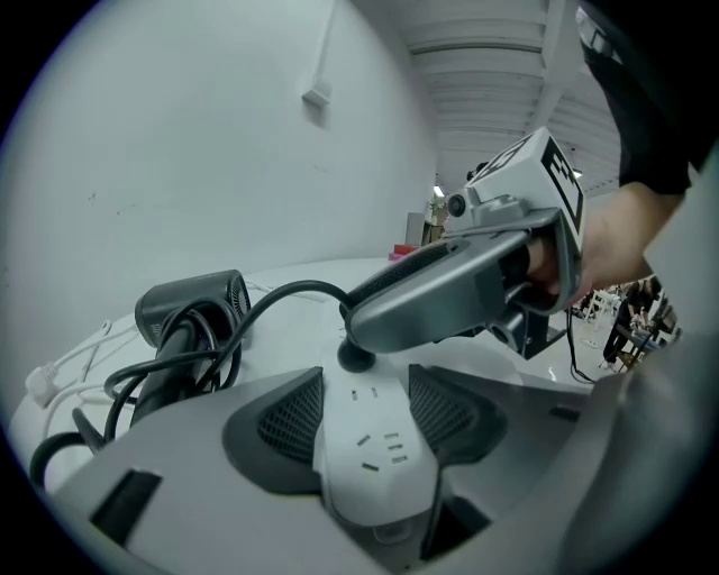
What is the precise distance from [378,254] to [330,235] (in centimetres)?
42.1

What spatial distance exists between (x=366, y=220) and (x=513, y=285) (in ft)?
2.610

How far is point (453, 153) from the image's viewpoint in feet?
7.183

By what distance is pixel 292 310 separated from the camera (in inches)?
9.56

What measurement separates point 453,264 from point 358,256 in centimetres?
76.0

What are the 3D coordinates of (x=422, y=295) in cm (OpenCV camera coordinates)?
(2.6, 0.4, 7.1)

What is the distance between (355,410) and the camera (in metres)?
0.090

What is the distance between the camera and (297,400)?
2.53 inches

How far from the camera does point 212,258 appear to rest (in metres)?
0.309

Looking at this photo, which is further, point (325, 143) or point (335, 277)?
point (325, 143)

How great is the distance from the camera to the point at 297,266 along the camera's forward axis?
49.3cm

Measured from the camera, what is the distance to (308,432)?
71 mm

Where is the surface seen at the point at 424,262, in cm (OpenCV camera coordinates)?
(4.8, -1.9, 12.7)

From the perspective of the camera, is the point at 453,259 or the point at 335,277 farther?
the point at 335,277

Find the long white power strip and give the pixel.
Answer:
(376, 449)

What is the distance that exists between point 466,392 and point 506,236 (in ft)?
0.244

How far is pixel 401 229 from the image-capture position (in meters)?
1.224

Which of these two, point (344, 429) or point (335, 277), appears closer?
point (344, 429)
